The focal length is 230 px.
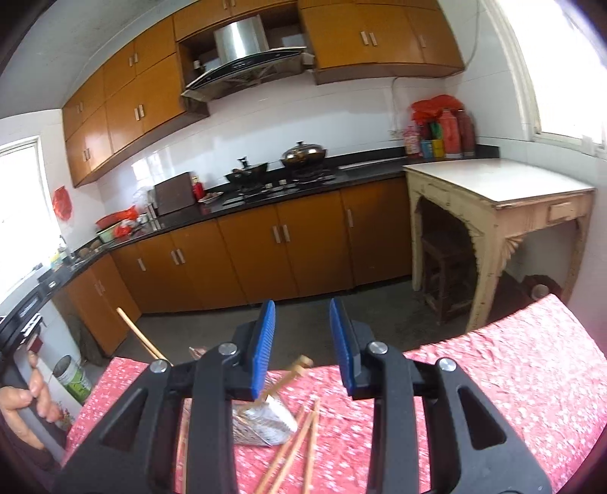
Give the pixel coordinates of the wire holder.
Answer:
[266, 424]

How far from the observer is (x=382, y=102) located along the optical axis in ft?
4.885

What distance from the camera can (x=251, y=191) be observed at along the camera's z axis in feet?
4.935

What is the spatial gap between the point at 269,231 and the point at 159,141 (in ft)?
4.681

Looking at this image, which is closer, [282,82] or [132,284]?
[282,82]

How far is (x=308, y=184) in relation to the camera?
1353 mm

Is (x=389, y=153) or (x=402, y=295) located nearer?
(x=402, y=295)

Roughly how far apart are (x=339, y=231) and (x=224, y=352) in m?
1.310

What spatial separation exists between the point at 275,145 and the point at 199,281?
3.793 ft

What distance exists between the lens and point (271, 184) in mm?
1438

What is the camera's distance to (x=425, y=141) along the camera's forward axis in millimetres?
1435

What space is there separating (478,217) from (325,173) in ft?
3.802

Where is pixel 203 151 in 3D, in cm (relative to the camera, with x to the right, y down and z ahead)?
(-82.6, -79.8, 169.6)

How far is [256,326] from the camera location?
9.3cm

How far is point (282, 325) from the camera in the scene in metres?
1.429

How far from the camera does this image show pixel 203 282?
154.2cm

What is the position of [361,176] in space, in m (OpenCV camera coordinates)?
(0.336, -0.404, 1.257)

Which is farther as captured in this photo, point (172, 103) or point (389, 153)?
point (389, 153)
